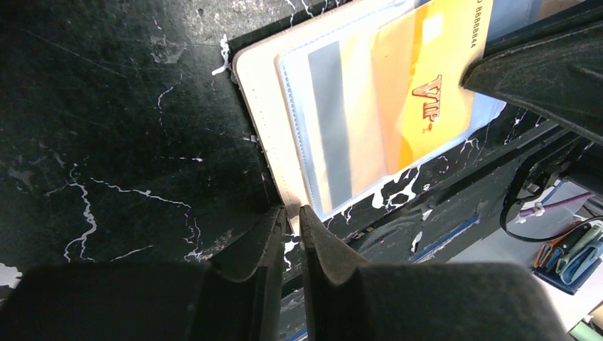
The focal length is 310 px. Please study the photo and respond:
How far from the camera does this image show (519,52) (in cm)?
12.5

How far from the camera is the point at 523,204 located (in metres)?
0.359

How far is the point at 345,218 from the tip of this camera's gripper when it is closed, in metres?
0.049

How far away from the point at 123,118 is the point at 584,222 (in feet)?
2.662

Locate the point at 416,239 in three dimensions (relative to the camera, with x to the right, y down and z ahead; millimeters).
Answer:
(105, 57, 268)

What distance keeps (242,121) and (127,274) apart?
0.278ft

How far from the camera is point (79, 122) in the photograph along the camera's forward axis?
3.39 inches

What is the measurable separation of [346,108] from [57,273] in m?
0.111

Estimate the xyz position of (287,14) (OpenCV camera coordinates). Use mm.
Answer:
(-3, -51, 98)

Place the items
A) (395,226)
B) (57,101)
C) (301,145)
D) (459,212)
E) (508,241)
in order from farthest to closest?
(508,241), (459,212), (395,226), (301,145), (57,101)

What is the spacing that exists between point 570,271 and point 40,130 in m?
0.815

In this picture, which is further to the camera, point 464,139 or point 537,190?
point 537,190

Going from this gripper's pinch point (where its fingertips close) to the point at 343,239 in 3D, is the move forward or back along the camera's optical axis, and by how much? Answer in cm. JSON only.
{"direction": "forward", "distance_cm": 5.2}

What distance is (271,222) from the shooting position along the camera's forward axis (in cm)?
11.6

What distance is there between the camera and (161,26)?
0.271ft

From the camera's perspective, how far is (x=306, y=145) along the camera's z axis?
0.129 meters

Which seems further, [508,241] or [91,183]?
[508,241]

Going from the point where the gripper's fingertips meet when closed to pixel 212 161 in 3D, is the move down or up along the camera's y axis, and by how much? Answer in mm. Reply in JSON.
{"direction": "up", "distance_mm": 22}

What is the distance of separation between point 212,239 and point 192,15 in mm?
92

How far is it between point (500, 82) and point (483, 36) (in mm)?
22

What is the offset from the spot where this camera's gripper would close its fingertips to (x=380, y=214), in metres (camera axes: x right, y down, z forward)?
(0.058, 0.009, 0.054)

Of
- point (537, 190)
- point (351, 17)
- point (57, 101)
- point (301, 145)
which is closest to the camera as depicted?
point (57, 101)

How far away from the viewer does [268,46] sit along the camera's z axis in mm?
98

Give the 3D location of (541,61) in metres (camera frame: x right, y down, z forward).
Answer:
(0.097, -0.044, 0.120)

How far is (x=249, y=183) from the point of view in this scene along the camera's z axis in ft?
0.431

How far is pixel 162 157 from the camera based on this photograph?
0.105m

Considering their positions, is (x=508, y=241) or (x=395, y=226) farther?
(x=508, y=241)
